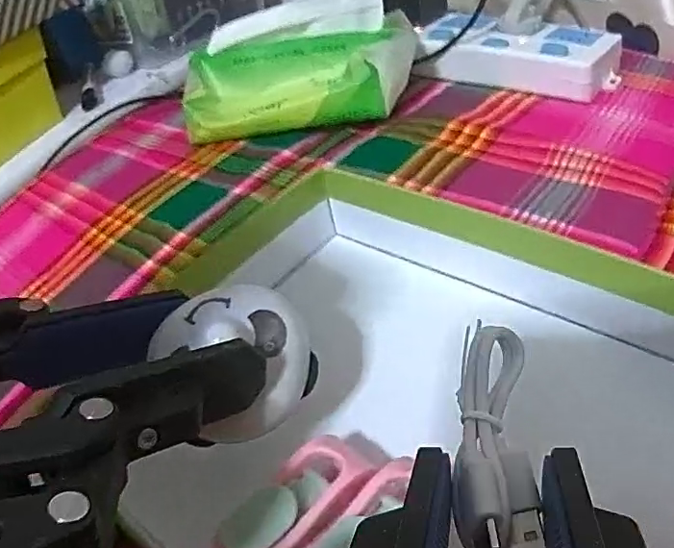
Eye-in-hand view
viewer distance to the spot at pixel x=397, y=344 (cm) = 20
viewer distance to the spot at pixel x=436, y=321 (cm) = 21
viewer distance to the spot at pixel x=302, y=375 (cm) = 16
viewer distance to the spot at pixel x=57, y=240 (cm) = 32
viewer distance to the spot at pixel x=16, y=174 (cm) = 43
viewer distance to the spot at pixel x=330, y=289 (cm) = 23
